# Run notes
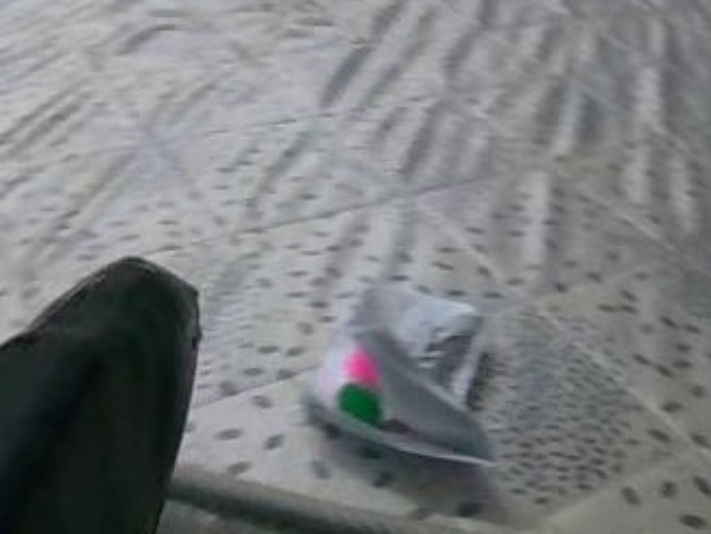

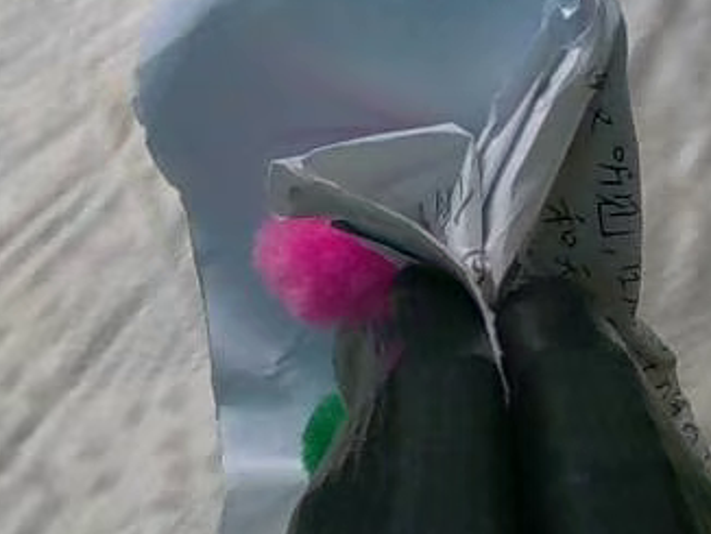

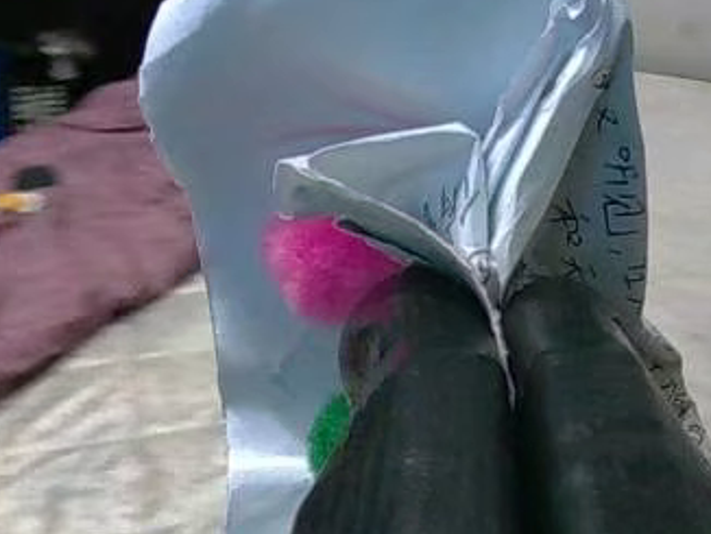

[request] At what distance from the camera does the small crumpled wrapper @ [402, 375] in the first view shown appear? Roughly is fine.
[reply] Along the camera's viewing axis, the small crumpled wrapper @ [402, 375] in the first view shown is 312 mm out.
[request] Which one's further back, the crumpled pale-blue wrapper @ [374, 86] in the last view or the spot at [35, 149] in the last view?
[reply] Given the crumpled pale-blue wrapper @ [374, 86] in the last view and the spot at [35, 149] in the last view, the farther one from the lens is the spot at [35, 149] in the last view.
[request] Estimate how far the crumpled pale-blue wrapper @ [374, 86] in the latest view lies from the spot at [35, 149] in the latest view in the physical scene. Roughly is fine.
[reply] The 3D distance between the spot at [35, 149] in the latest view and the crumpled pale-blue wrapper @ [374, 86] in the latest view comes to 1048 mm.
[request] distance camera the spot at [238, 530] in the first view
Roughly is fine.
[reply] The spot at [238, 530] in the first view is at a depth of 296 mm.
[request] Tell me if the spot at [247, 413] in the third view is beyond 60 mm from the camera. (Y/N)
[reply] Y
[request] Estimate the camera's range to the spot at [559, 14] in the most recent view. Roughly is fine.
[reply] The camera depth at the spot at [559, 14] in the most recent view is 103 mm.
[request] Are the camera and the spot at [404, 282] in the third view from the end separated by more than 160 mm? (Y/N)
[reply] Y
